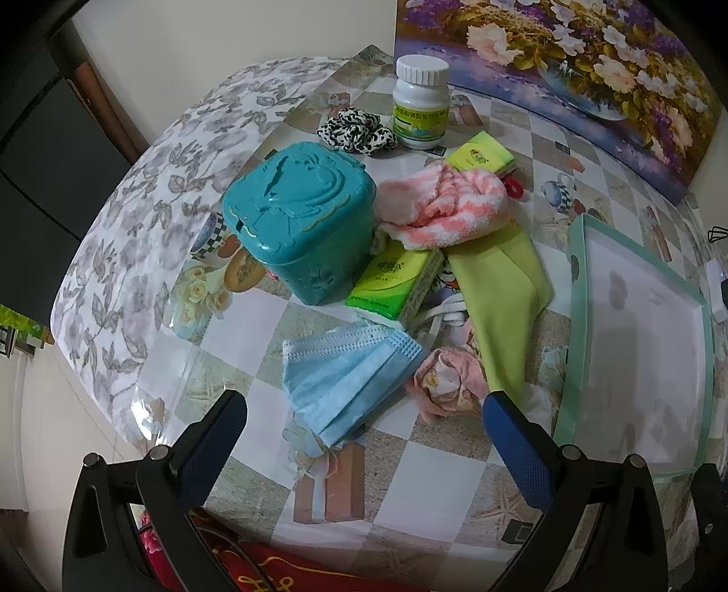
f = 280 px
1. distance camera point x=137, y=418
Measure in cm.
Looks like 19.0 centimetres.
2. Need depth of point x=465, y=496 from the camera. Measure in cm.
Depth: 15.8 centimetres.
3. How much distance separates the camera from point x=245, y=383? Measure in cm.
That's 19.9 centimetres.
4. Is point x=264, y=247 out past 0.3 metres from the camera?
No
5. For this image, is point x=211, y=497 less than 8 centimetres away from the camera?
No
